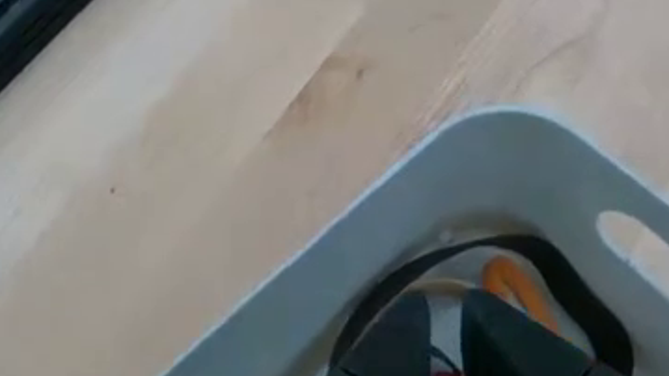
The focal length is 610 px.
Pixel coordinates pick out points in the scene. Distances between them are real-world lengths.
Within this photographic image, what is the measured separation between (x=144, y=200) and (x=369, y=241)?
0.12 m

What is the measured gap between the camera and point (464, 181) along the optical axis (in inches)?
6.43

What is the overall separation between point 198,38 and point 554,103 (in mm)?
152

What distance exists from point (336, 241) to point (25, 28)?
0.20 m

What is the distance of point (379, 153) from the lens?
23.2cm

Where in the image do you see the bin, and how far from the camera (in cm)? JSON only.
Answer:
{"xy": [507, 157], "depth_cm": 15.4}

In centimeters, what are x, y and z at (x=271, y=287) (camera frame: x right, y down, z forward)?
(-1.4, 2.2, 13.6)

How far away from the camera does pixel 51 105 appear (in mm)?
262

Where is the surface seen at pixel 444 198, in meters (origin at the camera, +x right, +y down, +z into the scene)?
(0.031, 0.003, 0.168)

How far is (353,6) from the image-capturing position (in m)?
0.26

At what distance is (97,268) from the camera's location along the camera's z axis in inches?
9.03

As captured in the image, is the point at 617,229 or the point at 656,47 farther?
the point at 656,47

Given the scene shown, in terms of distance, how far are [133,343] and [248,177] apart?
0.07 meters

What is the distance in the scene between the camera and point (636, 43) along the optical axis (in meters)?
0.24

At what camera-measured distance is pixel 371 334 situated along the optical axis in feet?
0.28

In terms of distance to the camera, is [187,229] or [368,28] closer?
[187,229]

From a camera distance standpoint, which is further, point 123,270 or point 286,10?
point 286,10

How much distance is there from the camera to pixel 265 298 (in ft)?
0.45
